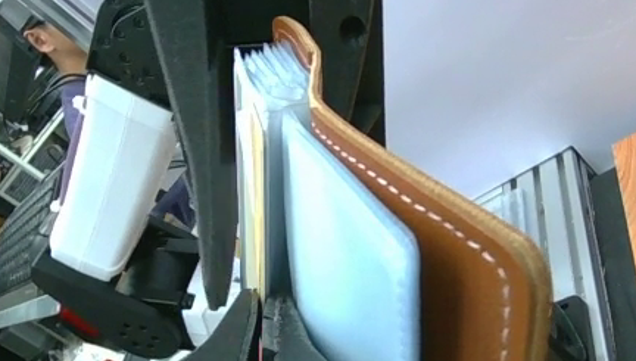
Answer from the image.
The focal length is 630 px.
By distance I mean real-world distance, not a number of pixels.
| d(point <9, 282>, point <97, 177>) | 0.453 meters |
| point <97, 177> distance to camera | 0.394 meters |
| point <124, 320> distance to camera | 0.455 meters |
